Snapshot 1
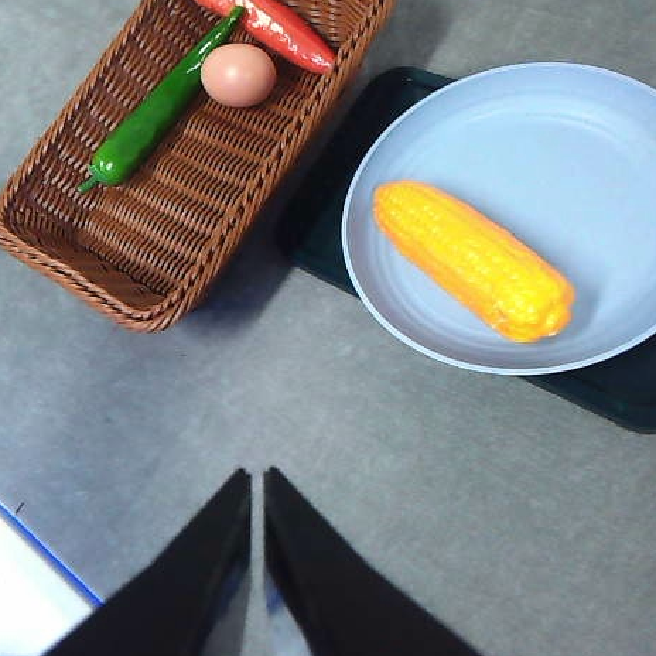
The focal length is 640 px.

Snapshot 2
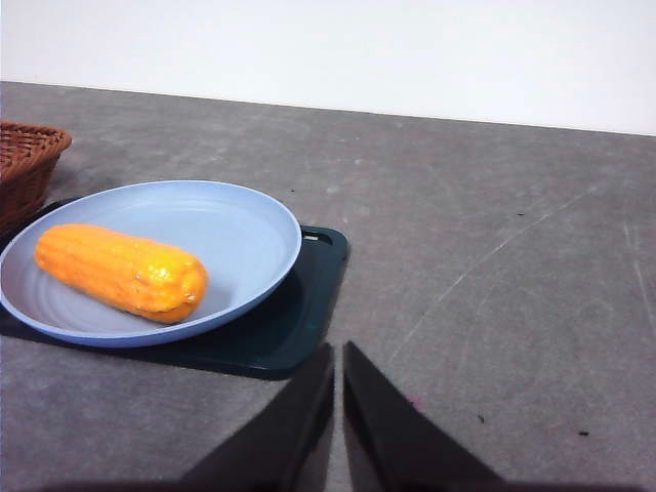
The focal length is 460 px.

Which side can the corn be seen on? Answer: Left.
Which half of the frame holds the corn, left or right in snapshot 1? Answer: Right.
